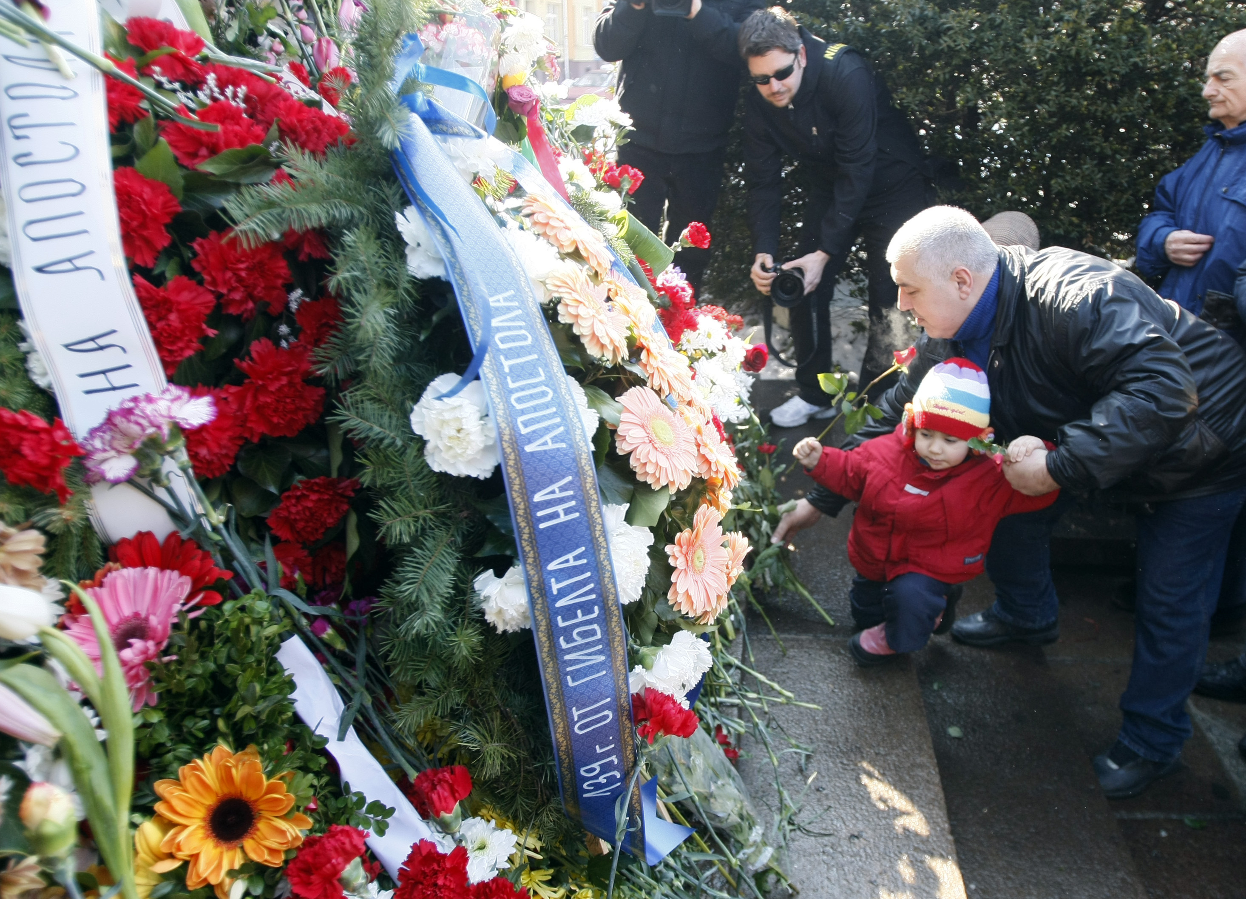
depth diff the photographer seen at (840, 186) - the man's black leather shoe seen at (1001, 631):
48 cm.
depth diff the striped knit hat seen at (953, 400) - the spot at pixel (88, 473):
89 cm.
the spot at pixel (754, 41)-the spot at pixel (1104, 279) closer to camera:
The spot at pixel (1104, 279).
